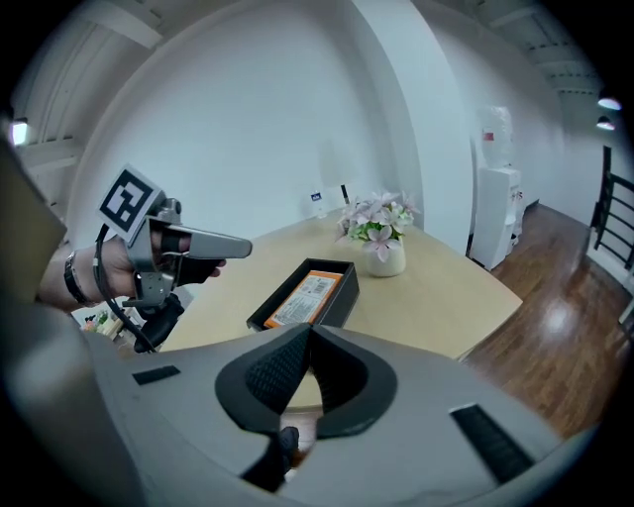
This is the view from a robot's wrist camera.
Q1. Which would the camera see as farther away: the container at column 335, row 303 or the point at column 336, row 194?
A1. point at column 336, row 194

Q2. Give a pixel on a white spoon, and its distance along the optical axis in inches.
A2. Not in the image

